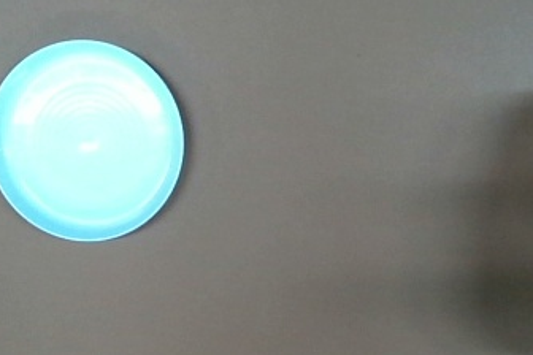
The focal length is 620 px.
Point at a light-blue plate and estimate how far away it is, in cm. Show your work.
Location: (83, 122)
Edges: (85, 40), (85, 240)
Size in the image = 240 - 40 = 200 px
Real size ≈ 18.4 cm
Depth = focal length × real size / size in the image = 620 × 18.4 / 200 = 57.0 cm
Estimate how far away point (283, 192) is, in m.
0.584
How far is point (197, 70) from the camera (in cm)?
57.0
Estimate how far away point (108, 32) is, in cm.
56.7
